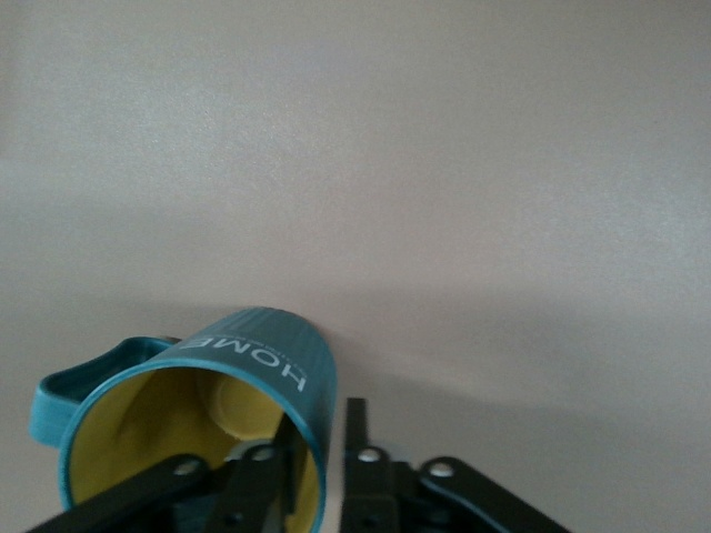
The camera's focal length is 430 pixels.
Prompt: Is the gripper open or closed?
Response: The gripper is at least partly open, as there is a visible gap between its two fingers.

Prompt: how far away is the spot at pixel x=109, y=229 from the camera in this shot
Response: 21.7 cm

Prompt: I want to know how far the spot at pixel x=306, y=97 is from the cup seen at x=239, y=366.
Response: 13.8 cm

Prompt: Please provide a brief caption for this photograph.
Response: Robot gripper at a blue mug lying on its side

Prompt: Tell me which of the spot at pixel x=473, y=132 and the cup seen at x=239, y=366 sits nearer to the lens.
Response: the cup seen at x=239, y=366

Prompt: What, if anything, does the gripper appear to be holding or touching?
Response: One finger of the gripper extends into the opening of a blue mug with a yellow interior, and it appears to be at or near the mug's wall.

